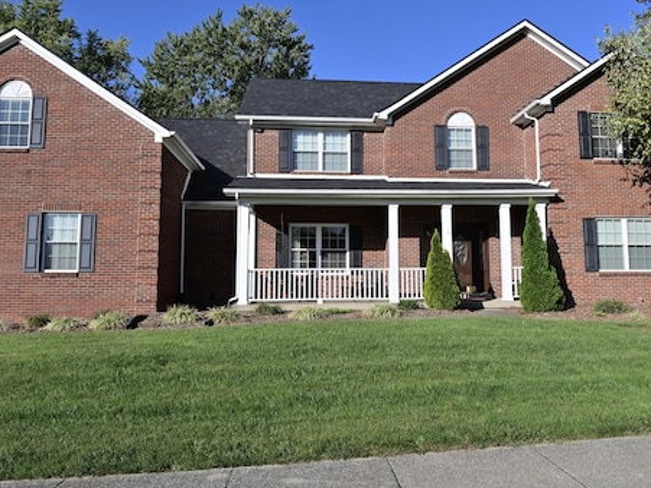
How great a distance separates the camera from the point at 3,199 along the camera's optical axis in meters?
12.4

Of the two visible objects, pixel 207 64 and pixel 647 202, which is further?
pixel 207 64

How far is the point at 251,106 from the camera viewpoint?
1649 cm

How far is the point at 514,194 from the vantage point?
47.1ft

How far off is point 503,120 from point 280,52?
88.7 feet

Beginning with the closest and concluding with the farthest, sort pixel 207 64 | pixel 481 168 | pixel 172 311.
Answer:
pixel 172 311, pixel 481 168, pixel 207 64

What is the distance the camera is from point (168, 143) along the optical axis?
13.6 meters

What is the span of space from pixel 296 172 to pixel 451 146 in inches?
189

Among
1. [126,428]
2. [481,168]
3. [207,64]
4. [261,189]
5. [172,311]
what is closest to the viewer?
[126,428]

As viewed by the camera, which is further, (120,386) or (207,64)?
(207,64)

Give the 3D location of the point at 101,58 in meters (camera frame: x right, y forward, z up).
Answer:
(-15.22, 34.87, 12.63)

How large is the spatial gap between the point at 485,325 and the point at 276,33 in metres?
34.3

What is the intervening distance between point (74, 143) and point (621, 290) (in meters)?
14.7

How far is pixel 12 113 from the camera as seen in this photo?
41.7ft

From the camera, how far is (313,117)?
15844mm

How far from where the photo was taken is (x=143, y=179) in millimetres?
12783

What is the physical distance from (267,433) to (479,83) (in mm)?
14465

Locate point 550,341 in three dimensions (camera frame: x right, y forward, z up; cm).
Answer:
(380, 937, -163)

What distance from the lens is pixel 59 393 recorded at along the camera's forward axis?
6.22m

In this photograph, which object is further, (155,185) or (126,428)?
(155,185)

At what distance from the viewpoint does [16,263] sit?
12.4m

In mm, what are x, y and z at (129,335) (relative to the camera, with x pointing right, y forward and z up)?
(-3695, 9895, -1716)

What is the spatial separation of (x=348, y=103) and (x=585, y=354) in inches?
443
